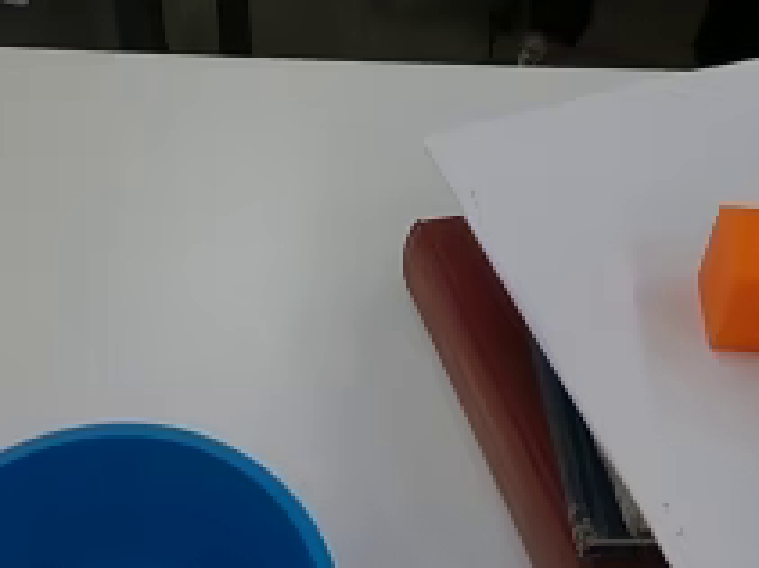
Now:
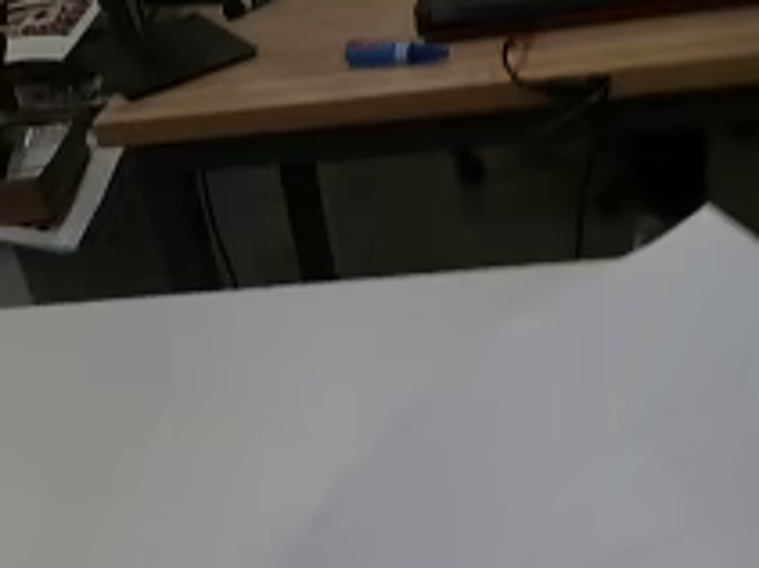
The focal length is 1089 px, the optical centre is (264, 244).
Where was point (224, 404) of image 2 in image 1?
[248, 143]
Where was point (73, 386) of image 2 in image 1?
[125, 118]
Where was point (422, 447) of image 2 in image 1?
[396, 187]
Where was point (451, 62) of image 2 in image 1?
out of view
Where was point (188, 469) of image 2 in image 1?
[224, 186]
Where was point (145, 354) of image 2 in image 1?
[181, 100]
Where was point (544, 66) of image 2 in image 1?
out of view
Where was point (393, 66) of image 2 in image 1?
out of view
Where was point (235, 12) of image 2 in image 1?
out of view
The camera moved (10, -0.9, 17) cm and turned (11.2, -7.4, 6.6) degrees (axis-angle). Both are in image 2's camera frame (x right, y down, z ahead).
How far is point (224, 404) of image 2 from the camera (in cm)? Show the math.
In image 1: (248, 143)
Lens distortion: small
Without the rotation = (248, 143) rotated by (-11.2, 7.4, -6.6) degrees = (390, 351)
Shift in x = 390 - 224 = 166 px
Pixels from centre = 390 - 264 = 126 px
Depth = (focal length * move right - pixels from centre * move ahead) / shift = (1089 * 10 - 126 * 17) / 166 = (10890 - 2142) / 166 = 8748 / 166 = 52.7 cm
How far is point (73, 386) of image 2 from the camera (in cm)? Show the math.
In image 1: (125, 118)
Lens distortion: small
Without the rotation = (125, 118) rotated by (-11.2, 7.4, -6.6) degrees = (266, 340)
Shift in x = 266 - 73 = 193 px
Pixels from centre = 266 - 264 = 2 px
Depth = (focal length * move right - pixels from centre * move ahead) / shift = (1089 * 10 - 2 * 17) / 193 = (10890 - 34) / 193 = 10856 / 193 = 56.2 cm
